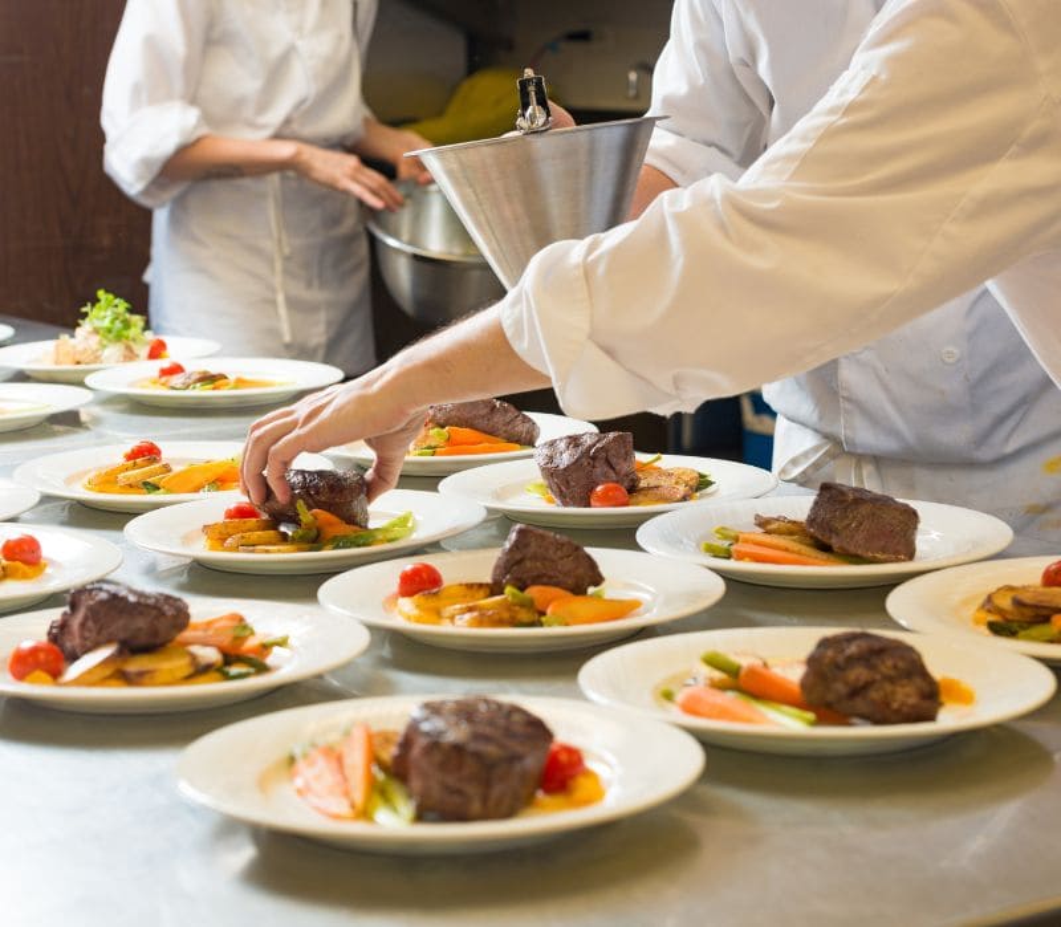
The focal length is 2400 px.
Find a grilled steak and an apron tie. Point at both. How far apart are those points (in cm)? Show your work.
Grilled steak: pixel (471, 759), depth ≈ 121.9 cm
Apron tie: pixel (279, 255), depth ≈ 355.3 cm
Gap in the image plane ≈ 57.1 cm
Depth gap = 355.3 - 121.9 = 233.4 cm
Distance = √(gap in the image plane² + depth gap²) = √(57.1² + 233.4²) = 240.3 cm
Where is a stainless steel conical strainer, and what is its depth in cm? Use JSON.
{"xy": [539, 183], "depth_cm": 181.2}
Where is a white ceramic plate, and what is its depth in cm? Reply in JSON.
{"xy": [273, 803], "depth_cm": 125.4}
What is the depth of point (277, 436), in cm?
172.7
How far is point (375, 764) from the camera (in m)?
1.279
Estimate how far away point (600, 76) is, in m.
4.510
